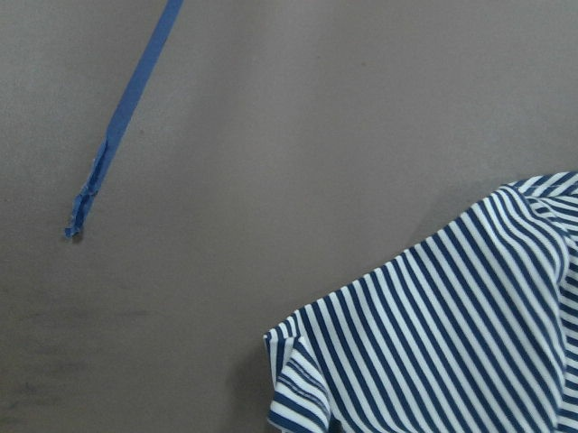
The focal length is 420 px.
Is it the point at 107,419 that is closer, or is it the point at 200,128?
the point at 107,419

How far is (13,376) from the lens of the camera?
7.03 inches

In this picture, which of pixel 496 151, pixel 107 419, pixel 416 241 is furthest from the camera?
pixel 496 151

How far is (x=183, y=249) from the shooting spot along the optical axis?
0.201 metres

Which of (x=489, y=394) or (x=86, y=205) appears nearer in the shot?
(x=489, y=394)

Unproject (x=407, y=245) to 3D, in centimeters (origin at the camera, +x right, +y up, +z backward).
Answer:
(5.8, -1.3, -20.6)

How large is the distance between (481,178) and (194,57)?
0.570ft

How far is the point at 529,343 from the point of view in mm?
181

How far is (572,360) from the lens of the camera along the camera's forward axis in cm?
18.0

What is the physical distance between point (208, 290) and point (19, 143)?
0.424ft

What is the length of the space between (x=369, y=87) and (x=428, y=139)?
45mm

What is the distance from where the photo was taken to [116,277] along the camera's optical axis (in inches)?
7.69

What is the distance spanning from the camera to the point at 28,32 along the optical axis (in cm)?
24.7

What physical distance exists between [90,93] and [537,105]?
0.826ft

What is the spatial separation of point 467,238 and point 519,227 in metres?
0.024

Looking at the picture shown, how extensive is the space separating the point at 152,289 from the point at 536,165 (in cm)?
20.7

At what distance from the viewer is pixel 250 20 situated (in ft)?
0.838

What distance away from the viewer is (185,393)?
17.8 centimetres

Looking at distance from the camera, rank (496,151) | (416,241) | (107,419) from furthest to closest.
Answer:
(496,151), (416,241), (107,419)

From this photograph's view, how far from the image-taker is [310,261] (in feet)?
0.660

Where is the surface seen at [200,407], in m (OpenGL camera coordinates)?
(-0.037, -0.079, -0.177)

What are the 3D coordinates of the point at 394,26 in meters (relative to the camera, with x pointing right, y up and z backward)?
(0.064, 0.118, -0.257)
